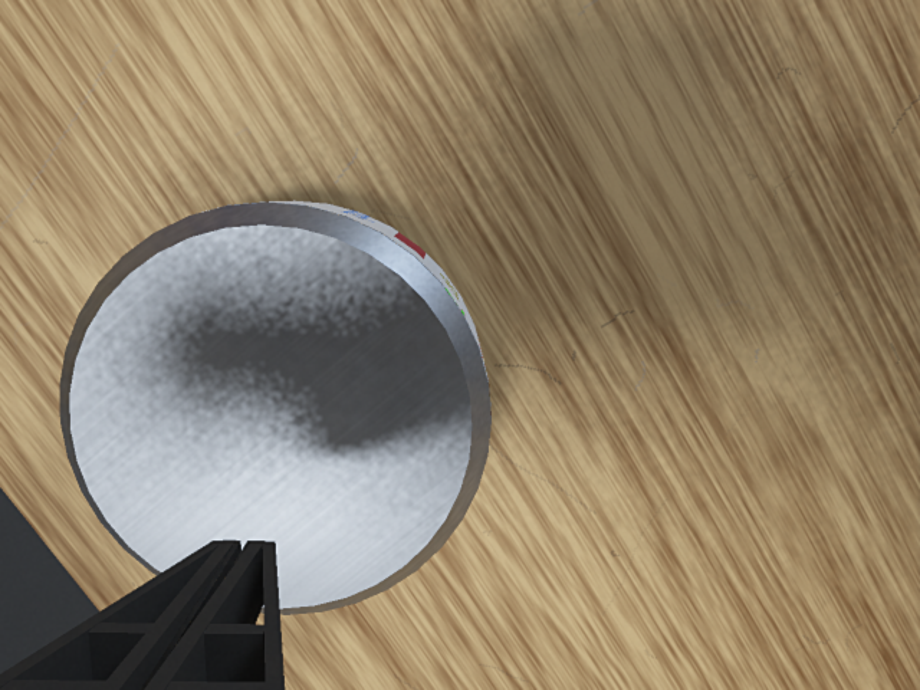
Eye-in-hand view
jaws-to-point at [611, 255] translation (centimetres):
right: 6.7 / up: 3.9 / forward: 7.4
vertical end effector jog to the can in wrist frame (centimetres):
up: 1.4
the point at [134, 476] left/right of gripper:
left
approach-axis distance from fingertips to the can (centimetres):
3.8
vertical error from the tool axis to the point at [794, 295], wrist view (centimetres):
up: 2.9
